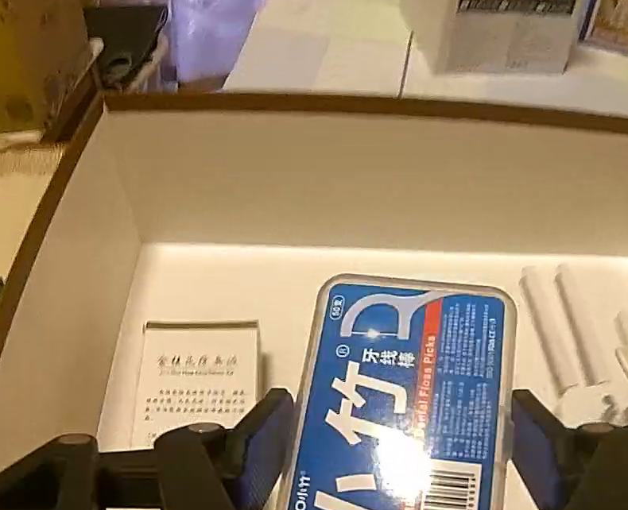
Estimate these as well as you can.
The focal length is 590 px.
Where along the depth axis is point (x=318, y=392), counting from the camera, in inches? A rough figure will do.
Roughly 6 inches

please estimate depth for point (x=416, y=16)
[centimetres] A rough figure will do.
Roughly 53 centimetres

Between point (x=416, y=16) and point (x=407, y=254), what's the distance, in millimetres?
Roughly 277 millimetres

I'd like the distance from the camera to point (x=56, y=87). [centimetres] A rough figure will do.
Roughly 103 centimetres

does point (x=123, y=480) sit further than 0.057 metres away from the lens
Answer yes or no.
Yes

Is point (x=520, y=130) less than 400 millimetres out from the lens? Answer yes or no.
Yes

